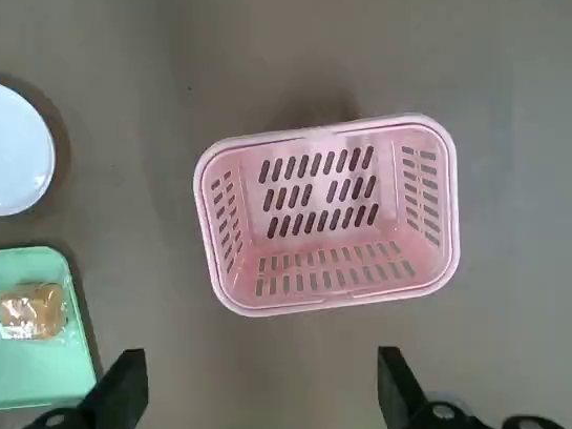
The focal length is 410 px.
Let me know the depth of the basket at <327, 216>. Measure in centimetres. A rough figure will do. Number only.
59
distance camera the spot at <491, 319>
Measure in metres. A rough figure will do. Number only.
0.63
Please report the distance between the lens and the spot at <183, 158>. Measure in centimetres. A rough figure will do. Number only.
57
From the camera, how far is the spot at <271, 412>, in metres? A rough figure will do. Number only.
0.67
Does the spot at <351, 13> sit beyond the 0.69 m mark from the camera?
no
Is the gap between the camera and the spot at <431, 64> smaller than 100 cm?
yes
